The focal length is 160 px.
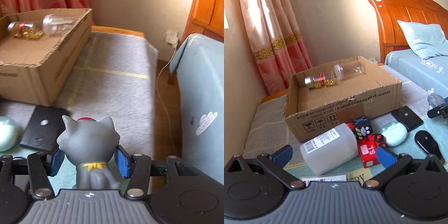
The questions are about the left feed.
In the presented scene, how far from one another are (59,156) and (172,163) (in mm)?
79

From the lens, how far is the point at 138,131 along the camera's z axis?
0.207 metres

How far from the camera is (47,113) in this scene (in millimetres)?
200

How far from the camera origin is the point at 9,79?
0.169 metres

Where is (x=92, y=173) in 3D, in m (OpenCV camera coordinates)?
(-0.012, 0.041, 0.097)

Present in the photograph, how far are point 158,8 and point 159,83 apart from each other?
53.5 cm

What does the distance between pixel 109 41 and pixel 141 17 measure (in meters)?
0.778

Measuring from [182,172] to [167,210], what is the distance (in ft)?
0.135

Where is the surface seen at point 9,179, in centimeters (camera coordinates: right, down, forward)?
(-4.9, 3.3, 5.9)

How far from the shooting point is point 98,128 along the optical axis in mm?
119

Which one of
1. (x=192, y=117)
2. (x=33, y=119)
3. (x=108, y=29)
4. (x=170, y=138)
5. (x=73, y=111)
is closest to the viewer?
(x=33, y=119)

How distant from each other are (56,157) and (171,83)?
1.080 metres

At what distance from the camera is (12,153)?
0.547 ft

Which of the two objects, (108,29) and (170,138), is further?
(170,138)

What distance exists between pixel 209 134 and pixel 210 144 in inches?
1.54

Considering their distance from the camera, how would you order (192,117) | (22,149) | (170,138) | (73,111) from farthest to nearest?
(170,138)
(192,117)
(73,111)
(22,149)

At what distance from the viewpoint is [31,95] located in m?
0.191

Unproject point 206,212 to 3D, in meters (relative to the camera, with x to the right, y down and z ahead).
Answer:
(0.037, 0.037, 0.042)

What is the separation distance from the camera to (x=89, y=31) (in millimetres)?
329

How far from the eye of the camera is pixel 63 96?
231 mm

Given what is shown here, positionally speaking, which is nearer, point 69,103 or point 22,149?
point 22,149

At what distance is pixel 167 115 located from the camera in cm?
91.7
